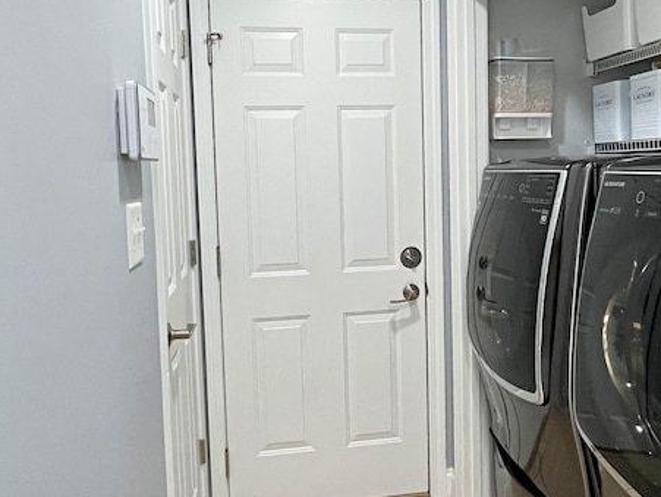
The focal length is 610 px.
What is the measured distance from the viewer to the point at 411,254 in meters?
2.46

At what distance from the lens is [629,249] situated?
1.31 meters

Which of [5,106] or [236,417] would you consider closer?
[5,106]

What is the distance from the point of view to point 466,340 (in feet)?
7.90

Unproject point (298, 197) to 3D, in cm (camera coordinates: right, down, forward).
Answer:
(-12, -20, 239)

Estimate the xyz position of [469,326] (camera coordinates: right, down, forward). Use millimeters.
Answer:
(533, 295, 2300)

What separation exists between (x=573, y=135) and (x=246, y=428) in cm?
178

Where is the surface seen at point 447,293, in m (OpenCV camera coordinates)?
(0.48, 0.18, 2.46)

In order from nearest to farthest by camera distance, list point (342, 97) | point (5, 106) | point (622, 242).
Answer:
1. point (5, 106)
2. point (622, 242)
3. point (342, 97)

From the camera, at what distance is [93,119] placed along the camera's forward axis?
3.45 ft

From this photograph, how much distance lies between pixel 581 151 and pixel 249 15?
55.9 inches

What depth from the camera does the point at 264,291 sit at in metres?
2.44

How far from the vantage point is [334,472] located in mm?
2565

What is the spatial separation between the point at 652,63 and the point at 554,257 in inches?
41.9

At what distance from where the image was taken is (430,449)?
102 inches

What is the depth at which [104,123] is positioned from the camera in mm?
1126

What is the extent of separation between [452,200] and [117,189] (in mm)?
1463

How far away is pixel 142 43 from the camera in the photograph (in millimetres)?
1459

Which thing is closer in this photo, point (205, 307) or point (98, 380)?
point (98, 380)

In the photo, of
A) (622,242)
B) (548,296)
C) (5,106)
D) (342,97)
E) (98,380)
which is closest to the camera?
(5,106)

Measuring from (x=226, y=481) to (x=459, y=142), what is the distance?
1.63 meters

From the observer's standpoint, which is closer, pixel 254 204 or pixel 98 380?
pixel 98 380

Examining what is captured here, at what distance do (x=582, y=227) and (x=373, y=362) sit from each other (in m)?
1.18
